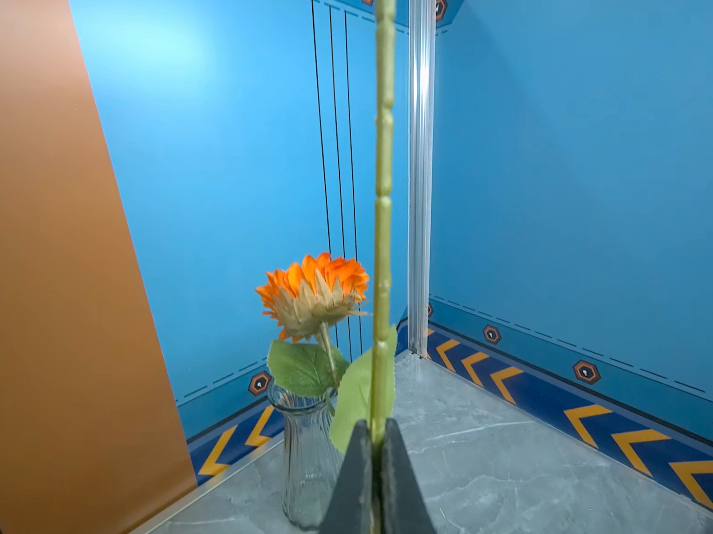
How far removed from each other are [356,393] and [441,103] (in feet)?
2.22

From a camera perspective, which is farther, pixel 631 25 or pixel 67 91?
pixel 631 25

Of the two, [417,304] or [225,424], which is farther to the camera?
[417,304]

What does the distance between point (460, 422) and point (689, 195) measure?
52.9 cm

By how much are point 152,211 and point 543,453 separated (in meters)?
0.75

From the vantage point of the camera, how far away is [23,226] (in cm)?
37.0

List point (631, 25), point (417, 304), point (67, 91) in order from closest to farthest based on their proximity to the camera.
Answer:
point (67, 91) < point (631, 25) < point (417, 304)

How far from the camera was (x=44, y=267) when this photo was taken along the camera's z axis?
0.39 m

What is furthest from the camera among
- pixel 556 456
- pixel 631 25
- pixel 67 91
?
pixel 556 456

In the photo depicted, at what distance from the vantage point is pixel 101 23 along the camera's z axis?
374mm

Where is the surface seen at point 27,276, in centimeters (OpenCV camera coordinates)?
(-38.2, 1.0, 38.1)

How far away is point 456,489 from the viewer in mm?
501

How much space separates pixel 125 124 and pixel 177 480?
1.744 ft

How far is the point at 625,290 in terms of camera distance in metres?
0.50

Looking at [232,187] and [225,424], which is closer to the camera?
[232,187]

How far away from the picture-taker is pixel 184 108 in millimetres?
443

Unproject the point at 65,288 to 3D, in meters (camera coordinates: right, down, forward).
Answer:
(-0.361, 0.025, 0.405)

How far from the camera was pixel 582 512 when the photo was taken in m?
0.45

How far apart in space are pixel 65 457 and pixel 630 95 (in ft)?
3.12

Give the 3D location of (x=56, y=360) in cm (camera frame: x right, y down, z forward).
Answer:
(-37.9, 11.1, 41.4)

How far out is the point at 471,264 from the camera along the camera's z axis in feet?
2.38

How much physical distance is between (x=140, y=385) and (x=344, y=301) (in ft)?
1.37

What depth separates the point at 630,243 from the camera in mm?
477
